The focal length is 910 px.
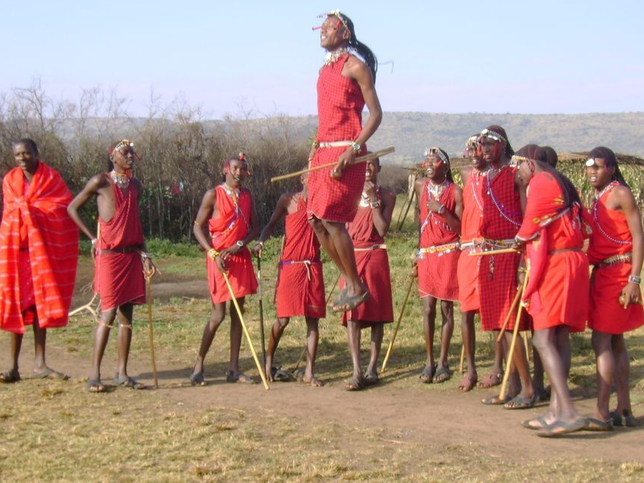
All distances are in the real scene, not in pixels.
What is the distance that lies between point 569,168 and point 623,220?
874 inches

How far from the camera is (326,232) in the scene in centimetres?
644

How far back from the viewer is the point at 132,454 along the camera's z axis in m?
5.79

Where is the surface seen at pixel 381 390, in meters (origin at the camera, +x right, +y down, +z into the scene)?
(0.54, 1.35, 8.21)

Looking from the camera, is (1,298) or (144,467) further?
(1,298)

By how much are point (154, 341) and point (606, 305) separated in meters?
5.80

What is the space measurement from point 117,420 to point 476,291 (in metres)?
3.16

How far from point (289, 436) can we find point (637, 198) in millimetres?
25603

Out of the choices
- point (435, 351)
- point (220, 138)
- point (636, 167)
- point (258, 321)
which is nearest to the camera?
point (435, 351)

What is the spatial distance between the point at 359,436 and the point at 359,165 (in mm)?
1862

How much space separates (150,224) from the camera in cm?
2247

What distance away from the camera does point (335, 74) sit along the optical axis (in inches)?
248

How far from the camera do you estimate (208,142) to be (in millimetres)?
23838

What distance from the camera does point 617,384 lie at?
6.68 m

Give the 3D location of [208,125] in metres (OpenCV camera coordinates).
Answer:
(-3.11, -3.17, 24.75)

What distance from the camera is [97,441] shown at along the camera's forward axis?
6.10 meters

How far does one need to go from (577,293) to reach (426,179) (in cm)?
265

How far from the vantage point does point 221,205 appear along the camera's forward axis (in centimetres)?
856

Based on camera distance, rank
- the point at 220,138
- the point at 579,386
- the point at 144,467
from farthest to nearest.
the point at 220,138 > the point at 579,386 > the point at 144,467

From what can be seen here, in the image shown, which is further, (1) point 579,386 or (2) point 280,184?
(2) point 280,184

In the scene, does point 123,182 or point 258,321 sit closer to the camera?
point 123,182

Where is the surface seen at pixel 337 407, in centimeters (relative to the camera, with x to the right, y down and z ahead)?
(13, 134, 738)

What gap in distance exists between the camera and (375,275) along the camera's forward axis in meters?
8.70
